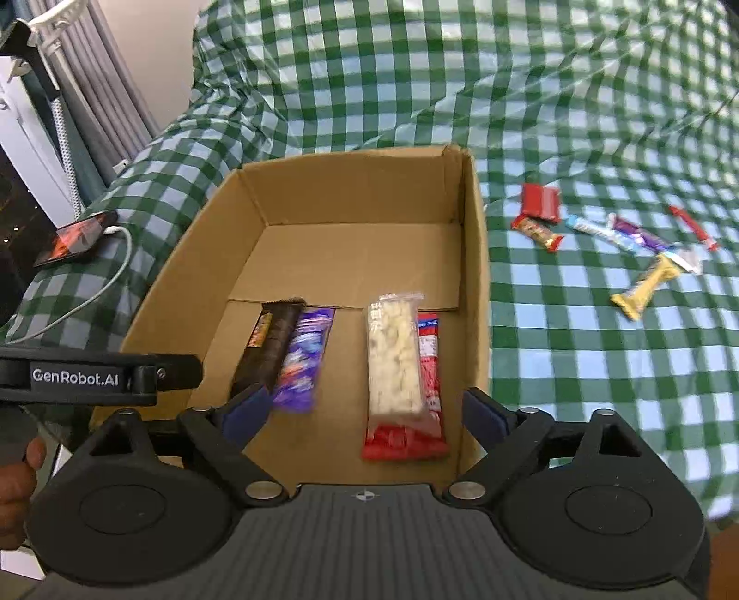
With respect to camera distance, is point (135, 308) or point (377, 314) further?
point (135, 308)

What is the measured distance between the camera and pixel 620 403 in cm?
24.1

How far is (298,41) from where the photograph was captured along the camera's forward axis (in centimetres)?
47.5

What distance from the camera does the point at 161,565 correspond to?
0.107 feet

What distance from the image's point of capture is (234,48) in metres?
0.486

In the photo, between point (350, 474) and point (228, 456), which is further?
point (350, 474)

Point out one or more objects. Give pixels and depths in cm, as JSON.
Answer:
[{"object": "checked cloth", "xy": [577, 369], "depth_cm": 27.5}]

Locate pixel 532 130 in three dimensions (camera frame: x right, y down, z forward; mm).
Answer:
(267, -284, 455)

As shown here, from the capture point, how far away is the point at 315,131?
0.577 metres

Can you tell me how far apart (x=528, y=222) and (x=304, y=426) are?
0.349 meters

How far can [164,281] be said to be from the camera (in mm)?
284

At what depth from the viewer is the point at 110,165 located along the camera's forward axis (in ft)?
2.085

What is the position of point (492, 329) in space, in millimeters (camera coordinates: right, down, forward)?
(124, 21, 324)

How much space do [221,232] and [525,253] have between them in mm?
352

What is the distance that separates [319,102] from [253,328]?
44.4 centimetres

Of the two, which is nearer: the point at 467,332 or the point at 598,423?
the point at 598,423

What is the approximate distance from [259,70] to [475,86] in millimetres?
390

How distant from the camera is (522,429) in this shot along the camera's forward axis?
79 millimetres
